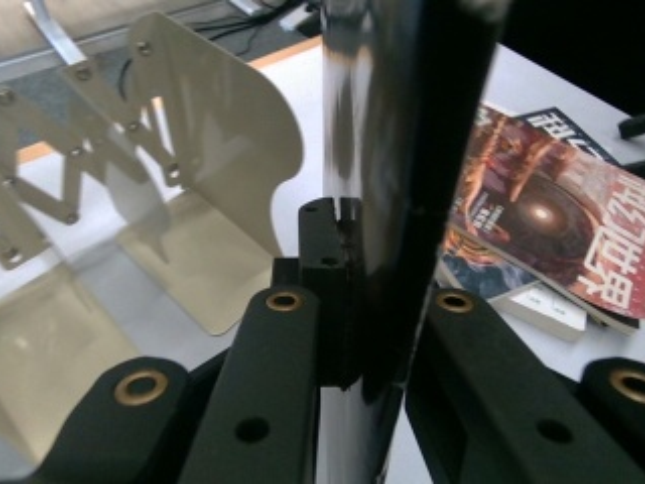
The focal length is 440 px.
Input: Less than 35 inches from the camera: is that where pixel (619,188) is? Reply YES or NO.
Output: YES
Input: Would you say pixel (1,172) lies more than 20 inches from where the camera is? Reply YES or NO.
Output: NO
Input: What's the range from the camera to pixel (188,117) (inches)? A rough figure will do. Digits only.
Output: 13
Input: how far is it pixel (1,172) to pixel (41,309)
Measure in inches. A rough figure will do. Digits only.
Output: 4
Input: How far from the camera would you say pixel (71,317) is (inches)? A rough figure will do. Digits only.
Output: 13
